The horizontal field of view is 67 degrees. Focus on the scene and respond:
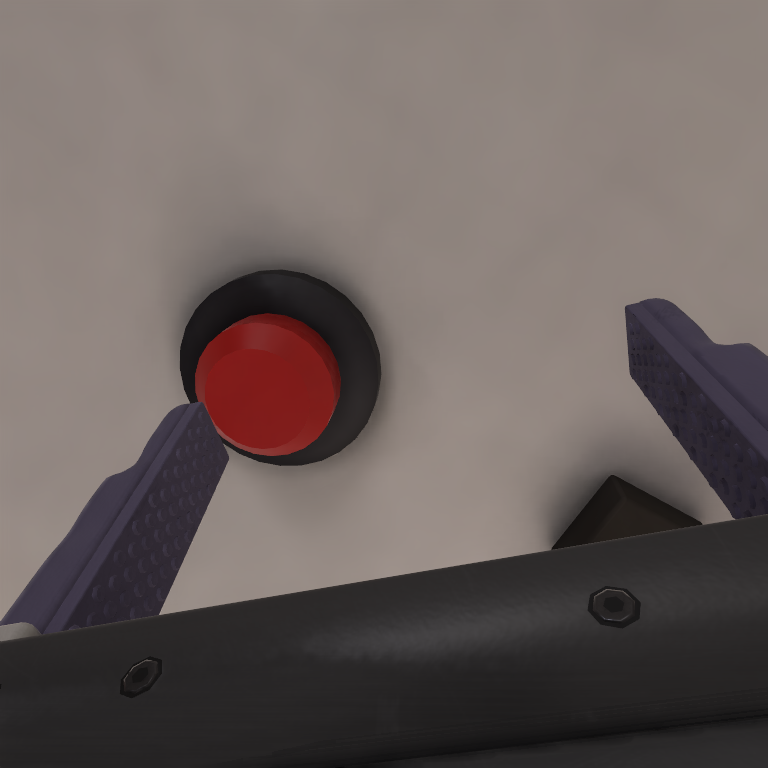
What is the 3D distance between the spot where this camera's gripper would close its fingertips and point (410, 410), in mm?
84

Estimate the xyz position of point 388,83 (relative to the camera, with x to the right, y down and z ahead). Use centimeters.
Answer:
(0.2, -10.2, 19.5)

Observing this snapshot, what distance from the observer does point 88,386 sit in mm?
249

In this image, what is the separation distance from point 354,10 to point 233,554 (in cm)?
22.8

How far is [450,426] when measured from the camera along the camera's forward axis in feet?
0.777

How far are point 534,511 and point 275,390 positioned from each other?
0.124 meters

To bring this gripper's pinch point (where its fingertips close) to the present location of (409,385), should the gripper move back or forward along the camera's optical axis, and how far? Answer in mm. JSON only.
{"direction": "forward", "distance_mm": 80}

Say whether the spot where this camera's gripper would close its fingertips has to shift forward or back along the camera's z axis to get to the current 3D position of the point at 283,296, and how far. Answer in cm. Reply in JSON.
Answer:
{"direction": "forward", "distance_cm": 5.8}

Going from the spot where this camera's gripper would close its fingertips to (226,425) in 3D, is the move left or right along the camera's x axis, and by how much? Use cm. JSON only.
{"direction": "left", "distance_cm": 6.4}

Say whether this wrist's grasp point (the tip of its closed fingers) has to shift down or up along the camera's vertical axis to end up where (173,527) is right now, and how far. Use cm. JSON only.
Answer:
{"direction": "down", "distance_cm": 3.1}

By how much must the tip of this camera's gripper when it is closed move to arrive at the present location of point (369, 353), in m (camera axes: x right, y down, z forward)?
(-0.012, -0.013, 0.065)

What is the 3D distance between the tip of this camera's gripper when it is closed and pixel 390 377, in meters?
0.080

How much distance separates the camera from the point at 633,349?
0.139 meters

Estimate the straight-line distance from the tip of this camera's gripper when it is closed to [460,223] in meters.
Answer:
0.084

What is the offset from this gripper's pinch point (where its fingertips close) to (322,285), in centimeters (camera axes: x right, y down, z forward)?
(-3.0, -3.8, 6.3)

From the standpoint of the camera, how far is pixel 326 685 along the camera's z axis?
0.056 metres

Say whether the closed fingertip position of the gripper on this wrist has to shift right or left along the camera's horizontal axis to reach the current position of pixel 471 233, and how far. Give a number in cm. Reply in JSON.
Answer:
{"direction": "right", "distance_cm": 2.5}

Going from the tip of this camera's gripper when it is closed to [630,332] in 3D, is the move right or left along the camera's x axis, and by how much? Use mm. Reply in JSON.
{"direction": "right", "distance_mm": 51}

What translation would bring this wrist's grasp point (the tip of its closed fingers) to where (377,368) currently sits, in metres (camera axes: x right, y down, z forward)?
(-0.009, -0.007, 0.069)

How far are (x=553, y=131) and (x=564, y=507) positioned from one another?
148mm
